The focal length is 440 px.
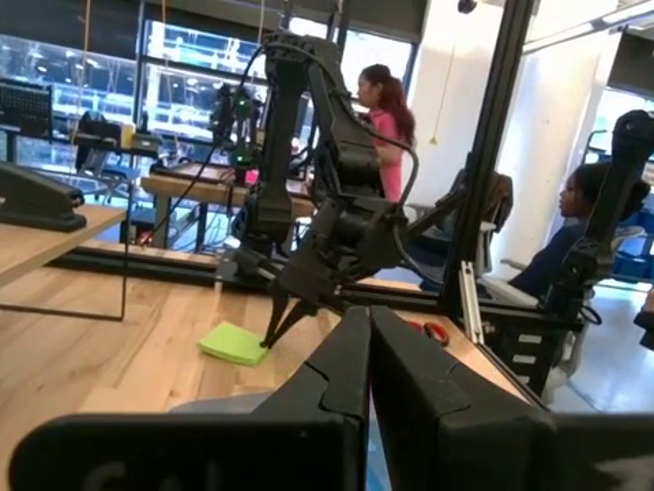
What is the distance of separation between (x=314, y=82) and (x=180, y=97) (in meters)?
3.583

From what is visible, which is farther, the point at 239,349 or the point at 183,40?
the point at 183,40

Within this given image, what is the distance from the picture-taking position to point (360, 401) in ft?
0.205

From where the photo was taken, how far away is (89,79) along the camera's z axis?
372.3 cm

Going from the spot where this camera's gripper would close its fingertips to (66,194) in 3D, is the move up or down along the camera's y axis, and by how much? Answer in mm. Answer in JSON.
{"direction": "up", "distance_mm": 67}

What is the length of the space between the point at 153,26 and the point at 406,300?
3.855m

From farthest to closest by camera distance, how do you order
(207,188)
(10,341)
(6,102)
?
(6,102) → (207,188) → (10,341)

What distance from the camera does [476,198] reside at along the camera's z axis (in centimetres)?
76.8

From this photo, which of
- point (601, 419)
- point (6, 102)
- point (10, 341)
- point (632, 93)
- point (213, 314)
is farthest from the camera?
point (632, 93)

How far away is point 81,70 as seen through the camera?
3701mm

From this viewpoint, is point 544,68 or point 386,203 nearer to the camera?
point 386,203

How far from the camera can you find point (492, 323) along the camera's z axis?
0.837 metres

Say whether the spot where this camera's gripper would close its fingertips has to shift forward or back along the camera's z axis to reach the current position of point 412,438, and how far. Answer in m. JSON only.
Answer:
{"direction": "back", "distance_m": 0.040}

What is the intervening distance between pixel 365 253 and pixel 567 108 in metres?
4.080

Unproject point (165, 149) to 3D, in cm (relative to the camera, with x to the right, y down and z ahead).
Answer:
(-140.2, -83.3, 382.6)

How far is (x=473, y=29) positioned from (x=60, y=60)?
3821 millimetres

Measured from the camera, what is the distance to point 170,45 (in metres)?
3.759

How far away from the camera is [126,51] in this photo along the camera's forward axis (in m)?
3.725

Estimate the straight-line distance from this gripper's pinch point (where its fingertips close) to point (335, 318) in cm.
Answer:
61.2

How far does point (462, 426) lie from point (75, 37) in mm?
4540

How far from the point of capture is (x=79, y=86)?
3.720 m

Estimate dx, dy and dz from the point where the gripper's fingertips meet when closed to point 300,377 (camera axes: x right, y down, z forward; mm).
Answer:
(-14, 1, -40)

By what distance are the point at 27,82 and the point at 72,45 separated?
1.557 feet

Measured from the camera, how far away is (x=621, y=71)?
13.883 ft

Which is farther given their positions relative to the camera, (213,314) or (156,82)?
(156,82)

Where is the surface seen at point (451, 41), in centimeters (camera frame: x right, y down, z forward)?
(124.8, -204.0, 442.2)

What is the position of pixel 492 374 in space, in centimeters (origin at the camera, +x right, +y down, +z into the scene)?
(23.0, 17.9, 61.1)
